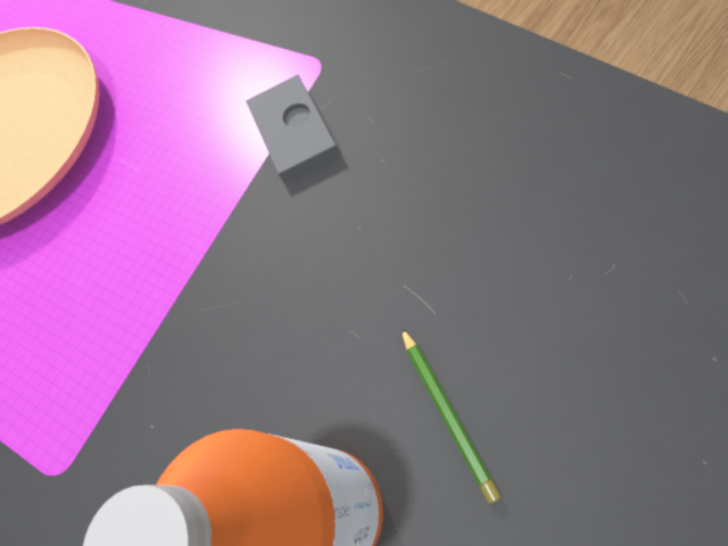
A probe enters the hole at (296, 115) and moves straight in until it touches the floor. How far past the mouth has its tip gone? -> 0.2 in.
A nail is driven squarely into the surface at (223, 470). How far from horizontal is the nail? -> 30°.
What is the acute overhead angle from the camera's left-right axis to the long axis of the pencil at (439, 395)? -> 64°.
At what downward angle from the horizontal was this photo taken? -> 65°.
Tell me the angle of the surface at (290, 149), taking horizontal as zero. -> 0°.
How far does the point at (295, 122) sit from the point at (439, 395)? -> 9.3 in.
